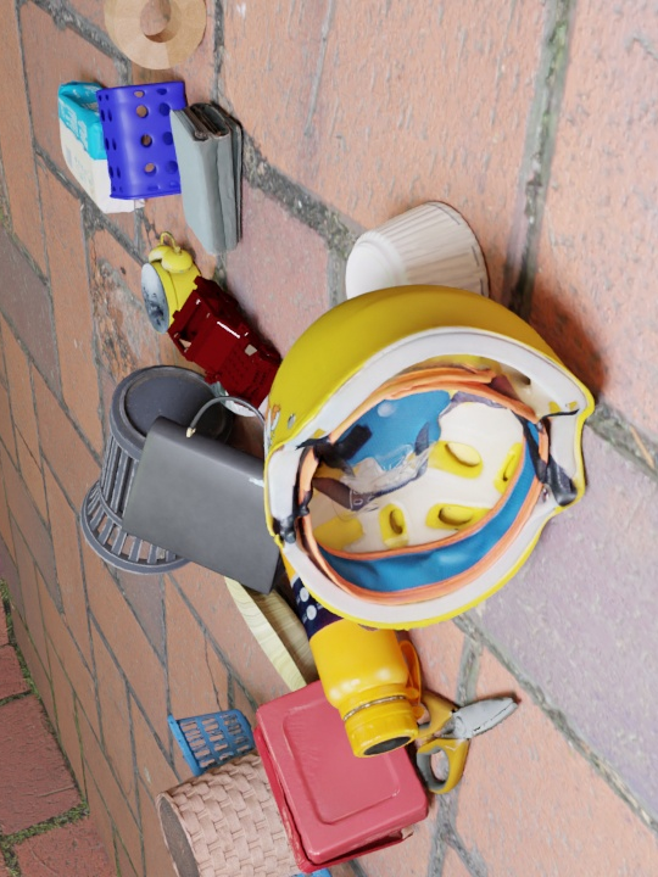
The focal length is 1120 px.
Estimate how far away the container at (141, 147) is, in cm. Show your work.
Edges: (141, 84), (141, 199)
Physical span across the line of sight ≈ 12.3 cm
Span in pixels = 199 − 84 = 115 px
Depth = focal length × physical span ÷ span in pixels = 1120 × 12.3 ÷ 115 = 119.8 cm
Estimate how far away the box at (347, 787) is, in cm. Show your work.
Edges: (312, 681), (372, 852)
Physical span across the line of sight ≈ 17.4 cm
Span in pixels = √((372 − 312)² + (852 − 681)²) = 181 px
Depth = focal length × physical span ÷ span in pixels = 1120 × 17.4 ÷ 181 = 107.7 cm
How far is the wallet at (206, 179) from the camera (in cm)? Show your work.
Edges: (201, 102), (223, 254)
Physical span across the line of sight ≈ 15.3 cm
Span in pixels = √((223 − 201)² + (254 − 102)²) = 154 px
Depth = focal length × physical span ÷ span in pixels = 1120 × 15.3 ÷ 154 = 111.3 cm
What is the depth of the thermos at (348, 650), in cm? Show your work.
Edges: (290, 567), (358, 757)
Physical span across the line of sight ≈ 18.1 cm
Span in pixels = √((358 − 290)² + (757 − 567)²) = 202 px
Depth = focal length × physical span ÷ span in pixels = 1120 × 18.1 ÷ 202 = 100.4 cm
